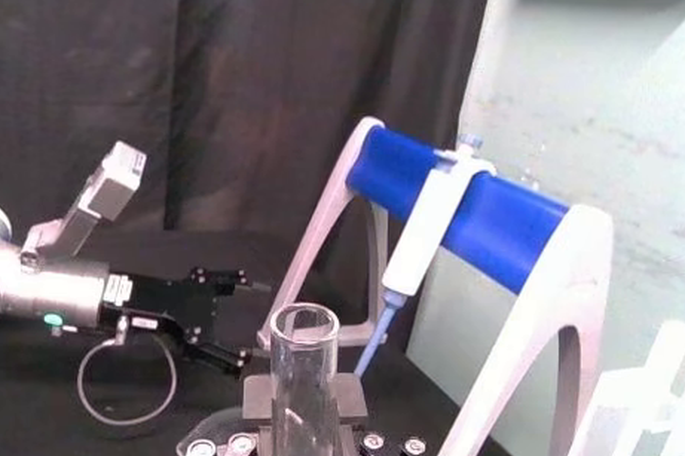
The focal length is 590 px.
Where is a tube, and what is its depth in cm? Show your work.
Position in the image: (305, 398)
Edges: (270, 410), (337, 409)
Size in pixels = sqrt((337 - 270)^2 + (410 - 409)^2) = 67 px
Real size ≈ 1.6 cm
Distance = focal length * real size / size in pixels = 590 * 1.6 / 67 = 14.1 cm
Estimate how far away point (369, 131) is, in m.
0.611
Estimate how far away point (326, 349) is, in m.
0.134
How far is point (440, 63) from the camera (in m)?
0.943
